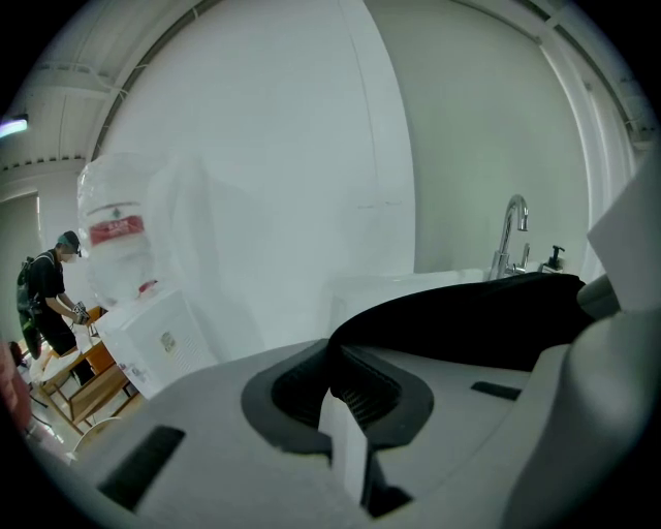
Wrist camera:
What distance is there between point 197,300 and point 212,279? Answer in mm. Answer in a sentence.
The straight-line distance between point 197,300 and point 212,279 is 189 millimeters.
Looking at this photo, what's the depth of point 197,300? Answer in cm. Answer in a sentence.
Point 197,300 lies at roughly 59.2 centimeters from the camera.
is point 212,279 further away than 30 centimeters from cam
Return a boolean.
true
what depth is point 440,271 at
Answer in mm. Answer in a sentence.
The range from the camera to point 440,271 is 528 millimeters.
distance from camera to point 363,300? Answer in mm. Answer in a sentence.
Point 363,300 is at a depth of 438 millimeters.
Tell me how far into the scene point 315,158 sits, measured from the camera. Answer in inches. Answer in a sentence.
From the lens, point 315,158 is about 14.5 inches away.
